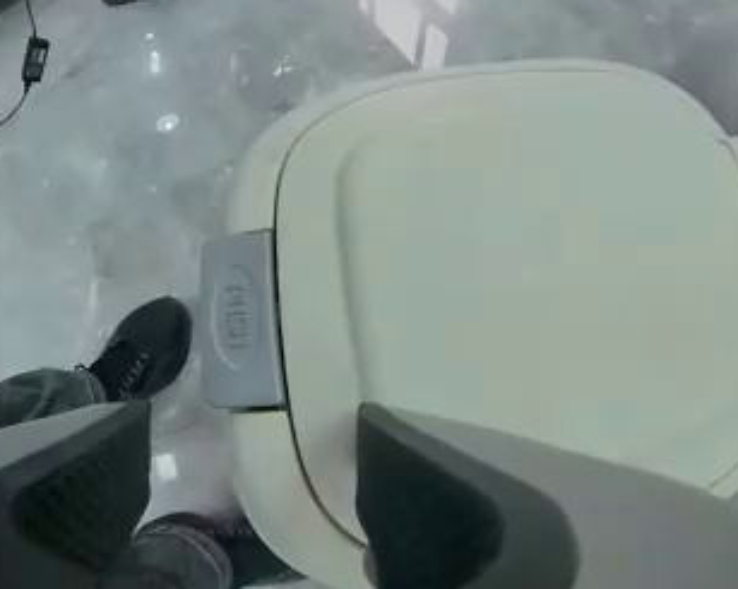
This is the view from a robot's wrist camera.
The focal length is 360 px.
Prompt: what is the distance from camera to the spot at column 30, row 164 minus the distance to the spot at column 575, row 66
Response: 406 mm.

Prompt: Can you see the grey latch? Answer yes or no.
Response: Yes.

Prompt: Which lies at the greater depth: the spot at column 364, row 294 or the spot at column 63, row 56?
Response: The spot at column 63, row 56.

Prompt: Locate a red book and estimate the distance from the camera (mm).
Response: There isn't a red book in this view.

